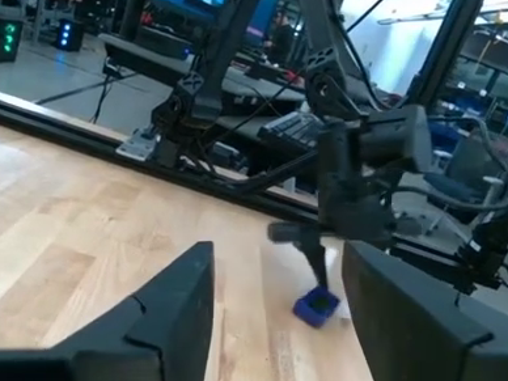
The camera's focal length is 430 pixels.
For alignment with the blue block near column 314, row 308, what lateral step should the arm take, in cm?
right: 7.4
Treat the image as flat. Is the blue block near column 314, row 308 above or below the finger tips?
below
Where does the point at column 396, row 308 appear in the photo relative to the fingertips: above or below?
below
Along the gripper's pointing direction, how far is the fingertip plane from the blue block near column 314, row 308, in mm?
297
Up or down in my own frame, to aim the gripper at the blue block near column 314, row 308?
down
